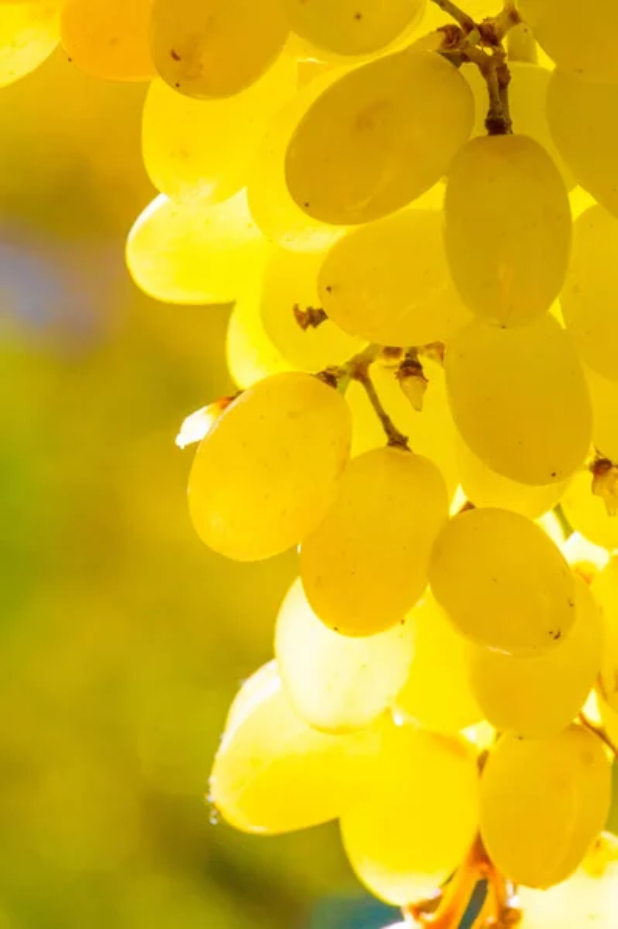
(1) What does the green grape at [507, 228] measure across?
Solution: 1.5 centimeters.
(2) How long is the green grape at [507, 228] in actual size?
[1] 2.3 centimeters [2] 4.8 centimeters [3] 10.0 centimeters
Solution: 1
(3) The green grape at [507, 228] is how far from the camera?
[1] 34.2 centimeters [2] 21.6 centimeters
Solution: 2
